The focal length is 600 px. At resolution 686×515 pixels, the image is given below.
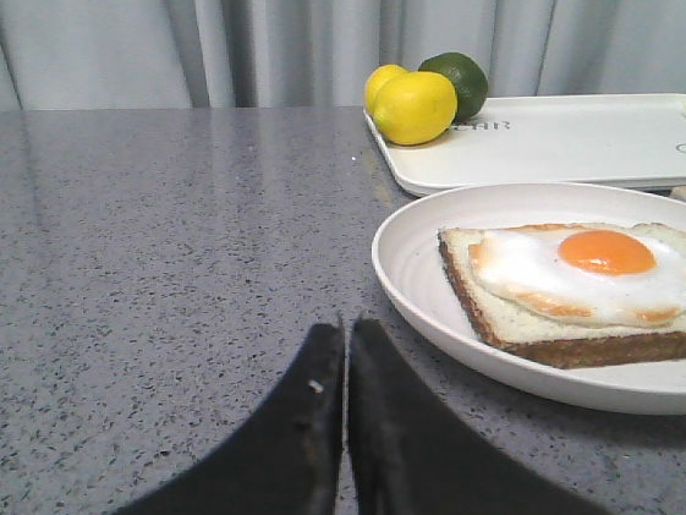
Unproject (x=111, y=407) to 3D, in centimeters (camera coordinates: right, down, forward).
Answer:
(-8.8, 5.7, 23.4)

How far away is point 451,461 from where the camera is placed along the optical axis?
0.070 metres

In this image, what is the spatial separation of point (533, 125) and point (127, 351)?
0.456 m

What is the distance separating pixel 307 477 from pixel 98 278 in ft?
0.947

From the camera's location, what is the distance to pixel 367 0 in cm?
65.1

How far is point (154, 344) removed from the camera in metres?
0.270

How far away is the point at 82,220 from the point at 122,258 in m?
0.072

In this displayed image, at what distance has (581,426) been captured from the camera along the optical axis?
0.221 m

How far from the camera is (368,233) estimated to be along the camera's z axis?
1.223 feet

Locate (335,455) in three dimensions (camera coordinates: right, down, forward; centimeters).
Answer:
(-0.1, 3.0, 9.3)

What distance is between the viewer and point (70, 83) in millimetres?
664

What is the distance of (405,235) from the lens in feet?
1.073

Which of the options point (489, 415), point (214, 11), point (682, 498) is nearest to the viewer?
point (682, 498)

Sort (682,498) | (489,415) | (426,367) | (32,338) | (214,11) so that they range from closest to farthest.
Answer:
(682,498), (489,415), (426,367), (32,338), (214,11)

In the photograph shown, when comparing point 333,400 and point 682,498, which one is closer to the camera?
point 333,400

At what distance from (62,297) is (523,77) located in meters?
0.576

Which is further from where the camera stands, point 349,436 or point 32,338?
point 32,338

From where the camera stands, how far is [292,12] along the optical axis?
0.675m

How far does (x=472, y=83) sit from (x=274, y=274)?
0.338m

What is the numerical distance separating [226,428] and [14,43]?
0.601 meters

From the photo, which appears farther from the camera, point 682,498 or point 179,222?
point 179,222

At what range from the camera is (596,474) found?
20.1 centimetres

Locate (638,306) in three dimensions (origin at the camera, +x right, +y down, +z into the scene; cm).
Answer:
(12.2, 2.0, 25.0)
